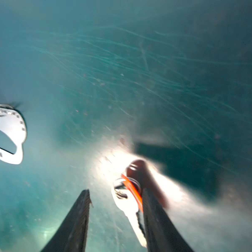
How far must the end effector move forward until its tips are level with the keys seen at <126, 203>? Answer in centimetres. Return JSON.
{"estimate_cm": 1.7}
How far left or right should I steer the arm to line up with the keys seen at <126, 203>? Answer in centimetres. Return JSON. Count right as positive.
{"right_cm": 1.2}
